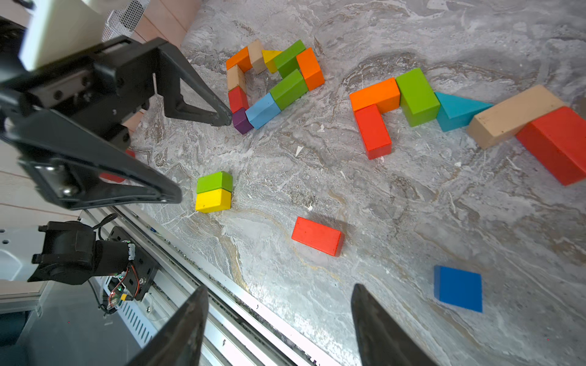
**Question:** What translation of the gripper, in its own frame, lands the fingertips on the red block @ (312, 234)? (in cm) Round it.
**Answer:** right: 4; down: 9; forward: 14

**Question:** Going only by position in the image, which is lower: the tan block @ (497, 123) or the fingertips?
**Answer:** the fingertips

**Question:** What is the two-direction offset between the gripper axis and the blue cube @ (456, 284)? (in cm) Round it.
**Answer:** right: 16; down: 8

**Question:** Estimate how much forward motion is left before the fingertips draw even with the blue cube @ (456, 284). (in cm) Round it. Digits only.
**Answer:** 7

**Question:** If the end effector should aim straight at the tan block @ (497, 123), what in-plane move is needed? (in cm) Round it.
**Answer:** right: 22; up: 4

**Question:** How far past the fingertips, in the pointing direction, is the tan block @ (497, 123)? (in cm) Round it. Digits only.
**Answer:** 15

